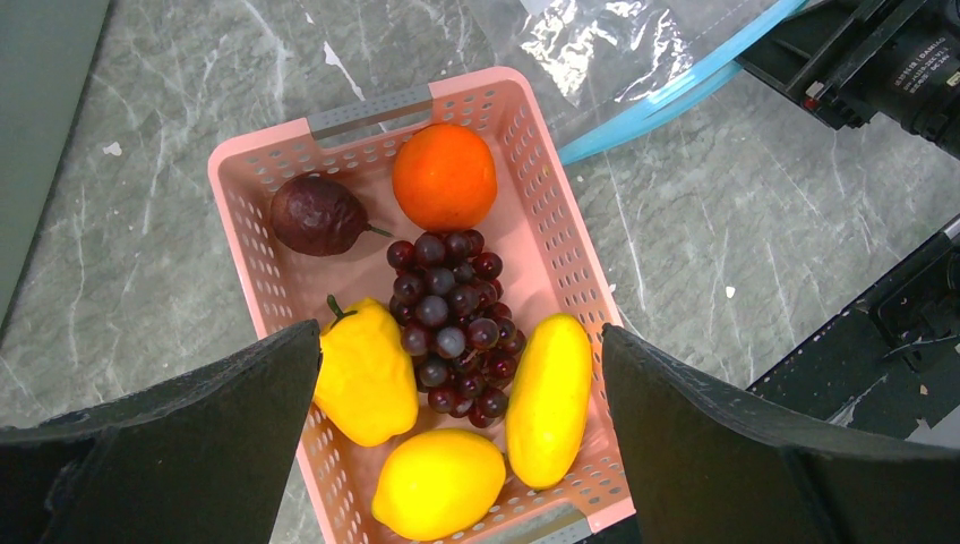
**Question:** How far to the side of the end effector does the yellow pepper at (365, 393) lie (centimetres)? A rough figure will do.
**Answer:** 6 centimetres to the left.

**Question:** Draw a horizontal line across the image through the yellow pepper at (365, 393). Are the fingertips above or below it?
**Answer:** Above.

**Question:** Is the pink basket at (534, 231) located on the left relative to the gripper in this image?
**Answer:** No.

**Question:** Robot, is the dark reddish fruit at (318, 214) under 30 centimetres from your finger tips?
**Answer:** Yes.

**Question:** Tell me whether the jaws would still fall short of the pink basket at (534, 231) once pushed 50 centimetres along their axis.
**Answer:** No.

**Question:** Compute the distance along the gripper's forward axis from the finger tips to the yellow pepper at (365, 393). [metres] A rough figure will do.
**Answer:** 0.05 metres.

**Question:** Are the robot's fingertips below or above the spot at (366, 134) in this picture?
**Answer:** Below.

